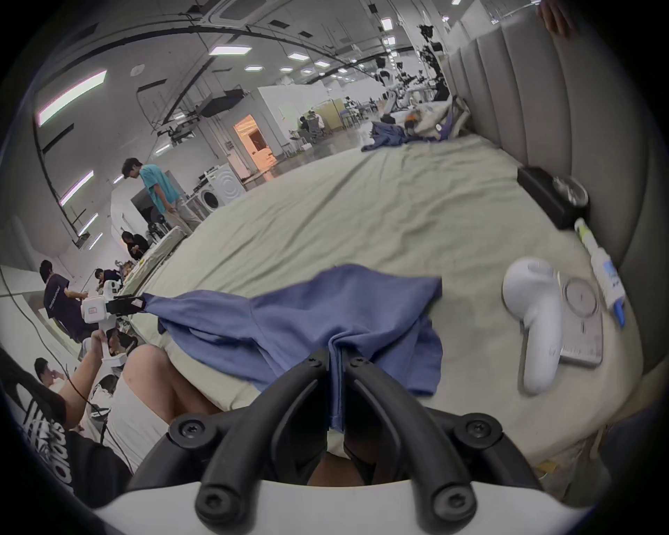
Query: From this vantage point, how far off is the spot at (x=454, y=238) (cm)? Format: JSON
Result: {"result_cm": 23.8}
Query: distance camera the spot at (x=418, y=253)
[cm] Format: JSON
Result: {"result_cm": 25.0}
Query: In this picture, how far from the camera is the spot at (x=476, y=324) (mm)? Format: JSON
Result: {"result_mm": 154}
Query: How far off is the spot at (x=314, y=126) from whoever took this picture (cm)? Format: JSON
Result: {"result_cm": 564.3}
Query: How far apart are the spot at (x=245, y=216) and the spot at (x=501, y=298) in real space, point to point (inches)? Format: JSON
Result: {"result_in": 34.1}
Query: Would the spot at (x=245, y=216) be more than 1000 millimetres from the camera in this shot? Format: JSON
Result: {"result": false}
